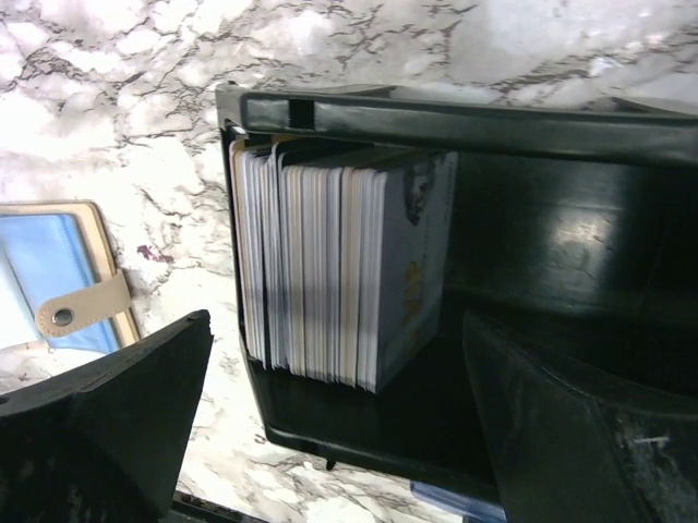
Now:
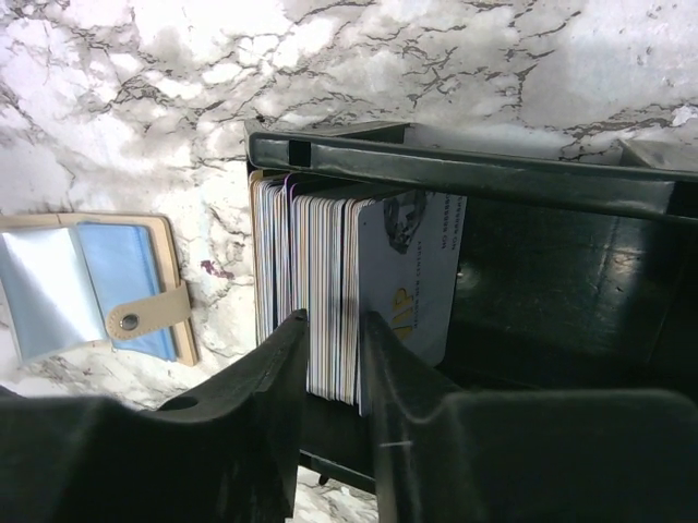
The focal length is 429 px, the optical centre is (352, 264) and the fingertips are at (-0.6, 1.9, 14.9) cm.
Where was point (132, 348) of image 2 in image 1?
[71, 346]
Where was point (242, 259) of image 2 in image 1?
[181, 241]
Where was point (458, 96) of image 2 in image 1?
[387, 56]
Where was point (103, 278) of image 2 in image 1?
[28, 273]
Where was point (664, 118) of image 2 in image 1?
[582, 69]
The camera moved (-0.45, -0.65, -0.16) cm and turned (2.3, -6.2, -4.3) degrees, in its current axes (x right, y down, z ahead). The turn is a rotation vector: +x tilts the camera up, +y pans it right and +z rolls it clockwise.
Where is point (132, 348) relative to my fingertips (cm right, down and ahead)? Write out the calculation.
In image 1: (71, 346)
Lens distortion: small
Corrected for the turn = (71, 346) rotated by (-2.3, 6.2, 4.3) degrees = (126, 340)
Disparity in y = 340 − 348 = -8 px, too small to triangulate
Depth by eye ≈ 30.8 cm
Right of the camera ≈ -16.0 cm
Down from the camera ≈ 6.1 cm
Offset = (right, down, depth) − fingertips = (-16.0, 6.1, 30.8) − (-0.6, 1.9, 14.9) = (-15.4, 4.2, 15.9) cm
Between the fingers? no
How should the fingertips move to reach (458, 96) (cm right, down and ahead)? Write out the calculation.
In image 1: (387, 56)
Lens distortion: small, but the point shifts too little to triangulate reliably
Depth by eye ≈ 16.7 cm
Right of the camera = (x − centre x) × depth ÷ focal length = (458 − 352) × 16.7 ÷ 429 = 4.1 cm
Down from the camera = (y − centre y) × depth ÷ focal length = (96 − 264) × 16.7 ÷ 429 = -6.5 cm
Offset = (right, down, depth) − fingertips = (4.1, -6.5, 16.7) − (-0.6, 1.9, 14.9) = (4.7, -8.4, 1.8) cm
Between the fingers? no
